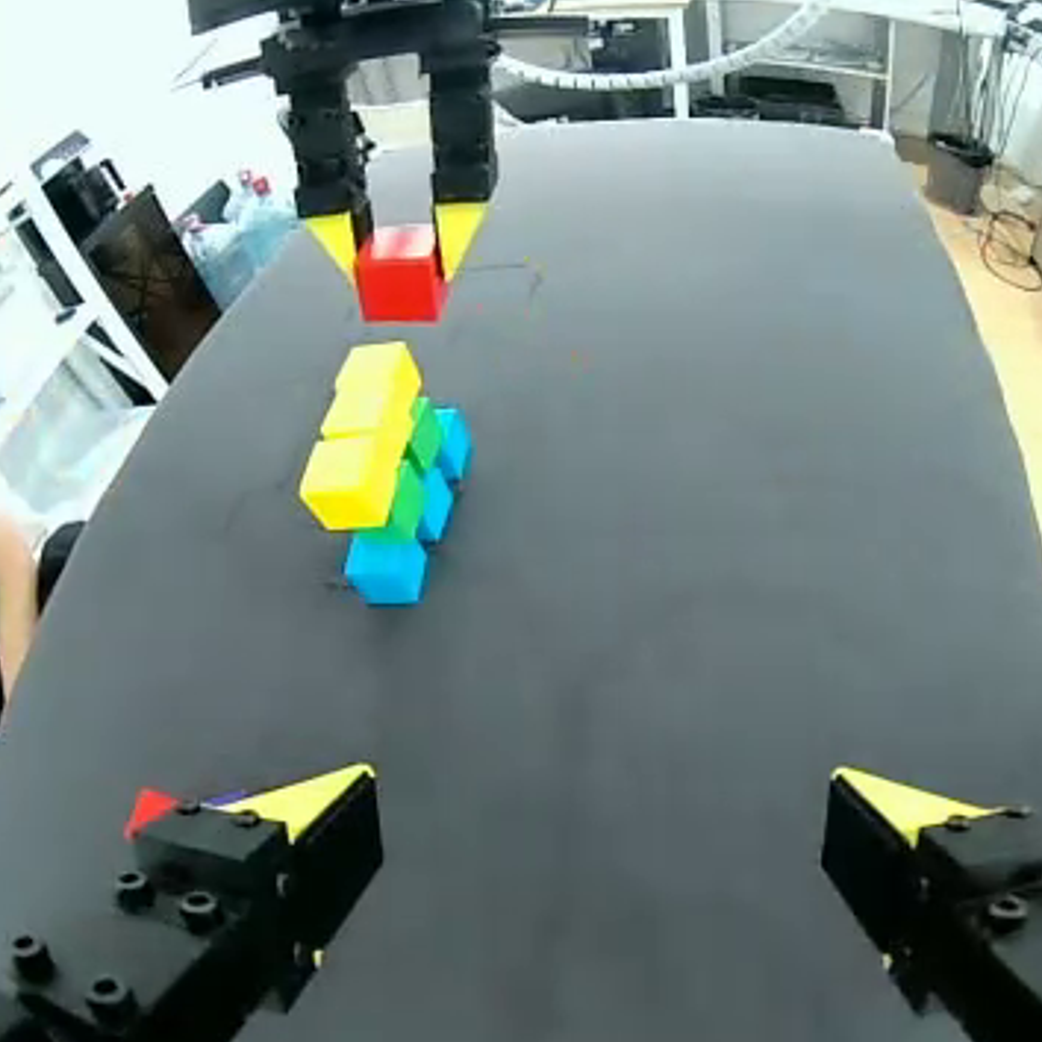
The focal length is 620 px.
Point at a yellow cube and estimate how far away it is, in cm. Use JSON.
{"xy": [345, 487], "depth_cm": 24.4}
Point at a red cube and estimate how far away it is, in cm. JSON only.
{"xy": [398, 266], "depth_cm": 20.3}
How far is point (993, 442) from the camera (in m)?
0.324
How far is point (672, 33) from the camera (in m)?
1.663
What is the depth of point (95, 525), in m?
0.382
